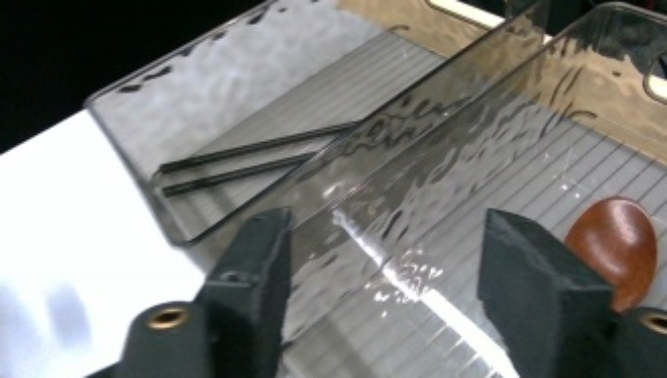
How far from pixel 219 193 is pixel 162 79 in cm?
8.9

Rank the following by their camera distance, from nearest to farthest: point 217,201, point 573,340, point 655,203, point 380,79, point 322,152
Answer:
point 573,340, point 322,152, point 655,203, point 217,201, point 380,79

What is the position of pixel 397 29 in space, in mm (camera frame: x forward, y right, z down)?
(391, 56, -140)

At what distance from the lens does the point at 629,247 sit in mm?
205

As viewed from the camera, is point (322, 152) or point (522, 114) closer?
point (322, 152)

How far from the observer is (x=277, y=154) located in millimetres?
323

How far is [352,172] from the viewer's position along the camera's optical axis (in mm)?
221

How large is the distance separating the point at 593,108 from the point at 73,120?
0.43 meters

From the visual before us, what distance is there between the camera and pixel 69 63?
542 mm

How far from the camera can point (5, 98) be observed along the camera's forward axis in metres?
0.52

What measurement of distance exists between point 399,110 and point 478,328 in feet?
0.38

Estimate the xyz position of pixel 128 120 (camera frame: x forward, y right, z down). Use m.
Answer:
(0.311, -0.143, -0.048)

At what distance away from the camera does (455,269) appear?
0.24m

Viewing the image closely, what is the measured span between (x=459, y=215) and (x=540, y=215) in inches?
1.76

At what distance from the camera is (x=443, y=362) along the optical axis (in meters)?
0.21

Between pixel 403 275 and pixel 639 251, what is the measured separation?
0.12 meters

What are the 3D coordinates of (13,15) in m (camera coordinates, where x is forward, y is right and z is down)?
(0.492, -0.349, -0.189)

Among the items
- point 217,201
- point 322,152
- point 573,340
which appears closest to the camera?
point 573,340

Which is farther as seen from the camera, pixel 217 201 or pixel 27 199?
pixel 27 199

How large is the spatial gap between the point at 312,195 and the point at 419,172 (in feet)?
0.19

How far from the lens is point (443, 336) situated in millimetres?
215

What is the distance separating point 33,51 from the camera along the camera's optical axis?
0.52 metres

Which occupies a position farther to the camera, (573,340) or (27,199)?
(27,199)
